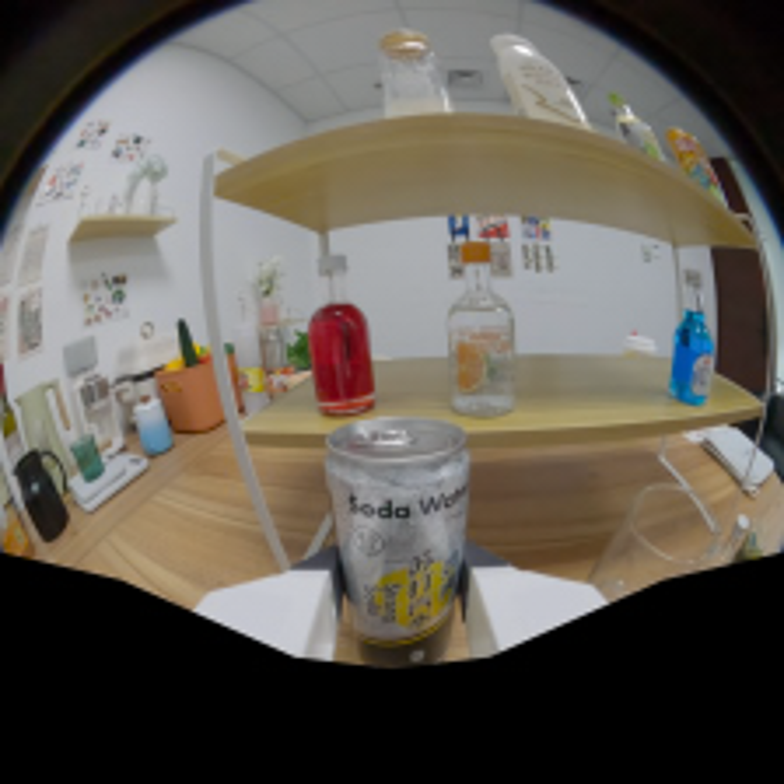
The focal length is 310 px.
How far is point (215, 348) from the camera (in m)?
0.158
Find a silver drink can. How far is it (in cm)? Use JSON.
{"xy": [397, 488], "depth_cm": 8.2}
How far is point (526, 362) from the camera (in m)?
0.285
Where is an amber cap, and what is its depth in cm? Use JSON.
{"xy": [470, 250], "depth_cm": 15.1}
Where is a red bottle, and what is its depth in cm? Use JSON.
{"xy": [337, 337], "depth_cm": 17.2}
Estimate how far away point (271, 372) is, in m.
0.636
